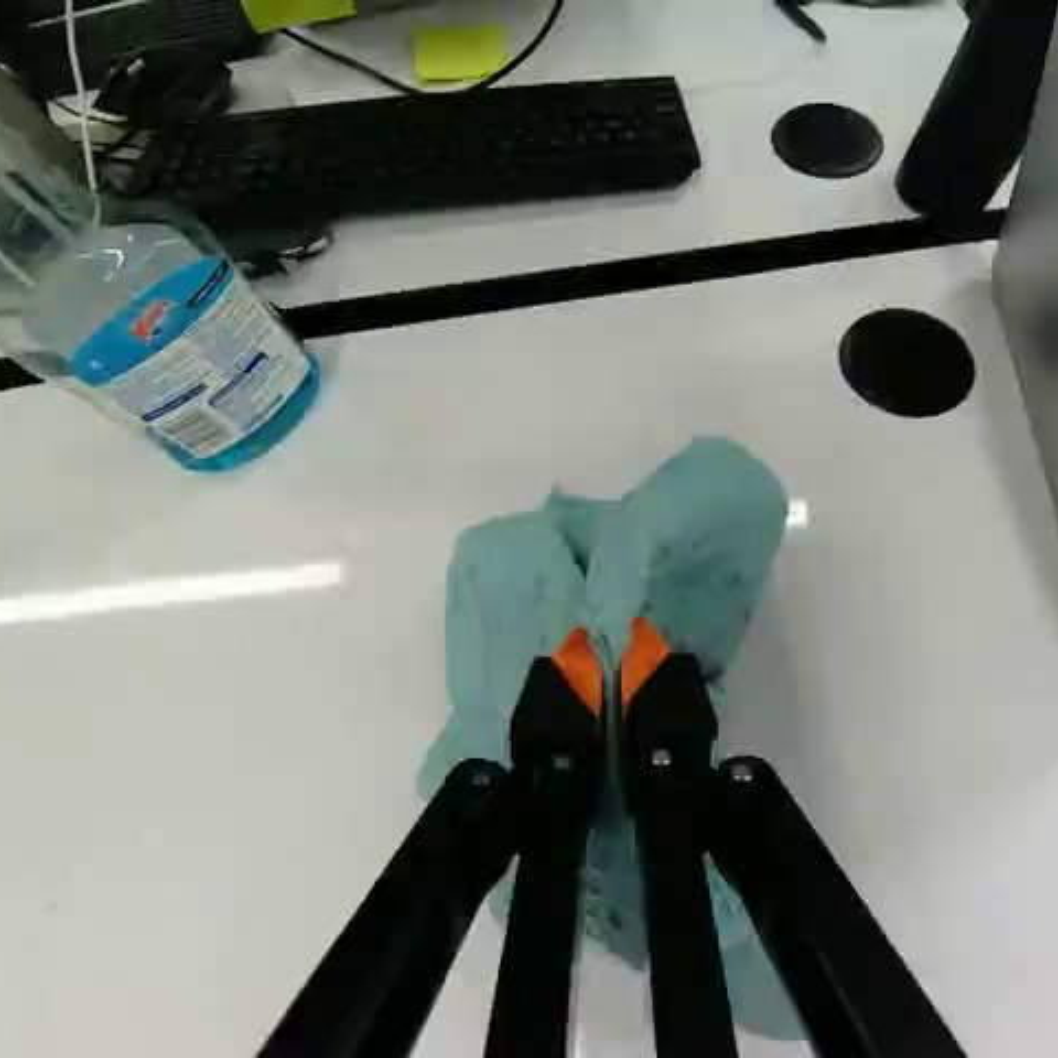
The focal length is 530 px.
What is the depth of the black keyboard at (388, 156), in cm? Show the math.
Actual size: about 43.2 cm
Edges: (130, 183), (691, 126)
Apparent size = sqrt((691 - 130)^2 + (183 - 126)^2) = 564 px
Distance = focal length * actual size / apparent size = 530 * 43.2 / 564 = 40.6 cm
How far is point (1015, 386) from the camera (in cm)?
35.2
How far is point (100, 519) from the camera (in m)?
0.344
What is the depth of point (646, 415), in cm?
35.5
